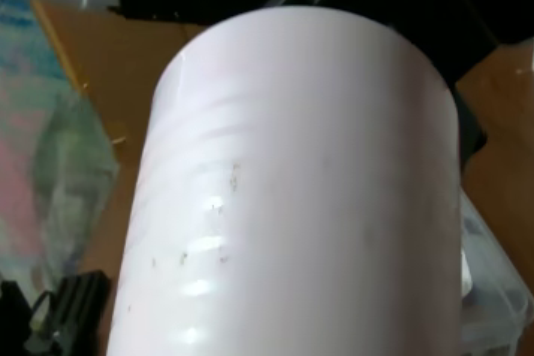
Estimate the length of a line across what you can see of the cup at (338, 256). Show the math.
True span ~ 6.1 cm
Edges: (125, 255), (458, 258)
Span in the image = sqrt((458 - 125)**2 + (258 - 255)**2) = 333 px
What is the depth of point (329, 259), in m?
0.073
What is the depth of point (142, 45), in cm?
83.9
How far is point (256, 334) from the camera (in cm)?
6.9
